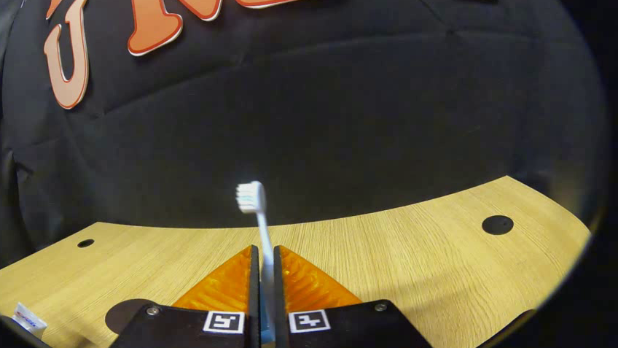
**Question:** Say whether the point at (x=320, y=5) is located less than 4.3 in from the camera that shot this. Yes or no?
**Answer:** no

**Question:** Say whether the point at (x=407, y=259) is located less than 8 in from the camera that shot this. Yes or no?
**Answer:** no

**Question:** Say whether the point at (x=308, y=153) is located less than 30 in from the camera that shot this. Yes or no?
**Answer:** yes

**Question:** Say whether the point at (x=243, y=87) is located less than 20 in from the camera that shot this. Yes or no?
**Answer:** yes

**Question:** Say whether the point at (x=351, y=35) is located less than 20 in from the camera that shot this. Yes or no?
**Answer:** yes

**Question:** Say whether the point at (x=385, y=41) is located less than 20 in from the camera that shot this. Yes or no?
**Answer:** yes

